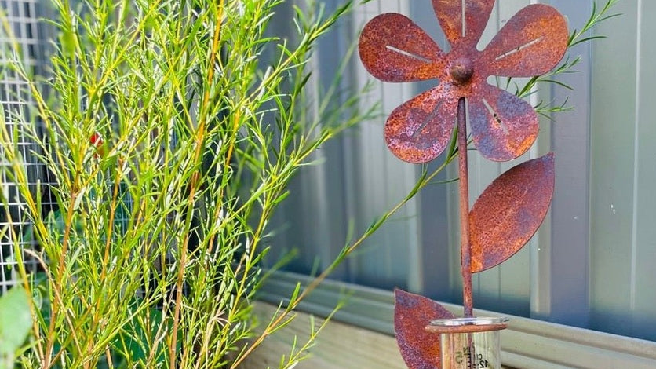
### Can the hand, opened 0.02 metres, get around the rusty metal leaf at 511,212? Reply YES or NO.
NO

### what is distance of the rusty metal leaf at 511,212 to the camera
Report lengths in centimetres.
75.0 centimetres.

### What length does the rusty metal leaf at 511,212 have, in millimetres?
I'd put the rusty metal leaf at 511,212 at 93 millimetres.

